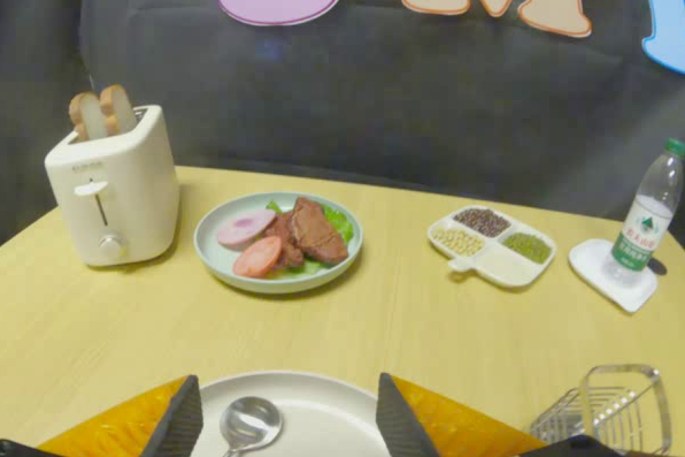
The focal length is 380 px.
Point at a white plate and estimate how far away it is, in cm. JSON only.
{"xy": [274, 287], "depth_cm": 38.4}
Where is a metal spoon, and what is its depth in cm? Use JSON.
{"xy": [253, 417], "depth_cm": 25.3}
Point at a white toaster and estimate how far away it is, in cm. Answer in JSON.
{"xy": [115, 183], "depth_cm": 38.5}
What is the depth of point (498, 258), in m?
0.429
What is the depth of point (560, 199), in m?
0.613
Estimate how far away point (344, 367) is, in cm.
31.6
